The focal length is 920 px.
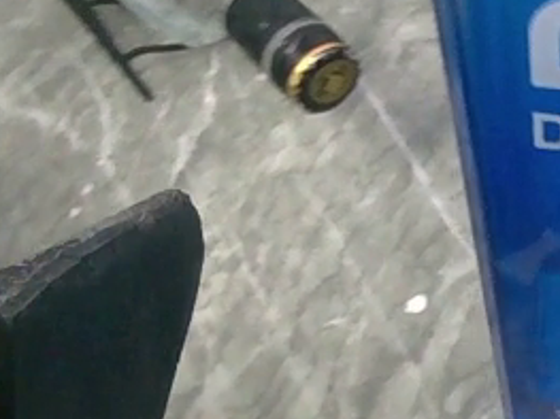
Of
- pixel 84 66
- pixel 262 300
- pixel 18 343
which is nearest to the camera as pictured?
pixel 18 343

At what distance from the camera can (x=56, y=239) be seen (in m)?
0.39

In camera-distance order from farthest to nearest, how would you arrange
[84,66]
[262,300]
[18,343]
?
[84,66], [262,300], [18,343]

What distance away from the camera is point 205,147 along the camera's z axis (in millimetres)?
395

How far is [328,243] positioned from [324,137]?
0.164ft

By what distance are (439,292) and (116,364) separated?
220 mm

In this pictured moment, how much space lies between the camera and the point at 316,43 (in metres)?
0.32

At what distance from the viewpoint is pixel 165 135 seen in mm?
404

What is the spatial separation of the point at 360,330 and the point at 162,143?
0.12m

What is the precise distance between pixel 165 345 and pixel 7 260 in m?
0.26

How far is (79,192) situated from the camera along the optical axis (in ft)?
1.31

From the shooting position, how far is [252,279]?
1.171 feet

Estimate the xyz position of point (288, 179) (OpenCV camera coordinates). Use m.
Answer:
(0.005, -0.012, 0.376)

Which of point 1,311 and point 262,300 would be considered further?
point 262,300

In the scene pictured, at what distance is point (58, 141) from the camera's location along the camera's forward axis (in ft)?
1.37

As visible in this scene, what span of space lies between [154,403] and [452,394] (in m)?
0.19

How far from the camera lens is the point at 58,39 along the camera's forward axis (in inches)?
17.69

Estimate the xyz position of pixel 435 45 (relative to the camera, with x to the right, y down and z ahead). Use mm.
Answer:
(67, -71, 394)

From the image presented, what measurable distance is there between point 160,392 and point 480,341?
19.5 cm

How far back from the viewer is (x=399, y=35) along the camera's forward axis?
1.317 ft

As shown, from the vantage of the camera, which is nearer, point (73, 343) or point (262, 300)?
point (73, 343)

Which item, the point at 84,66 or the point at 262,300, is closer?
the point at 262,300

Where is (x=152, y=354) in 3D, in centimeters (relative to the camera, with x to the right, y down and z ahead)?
(-1.7, 2.0, 13.9)
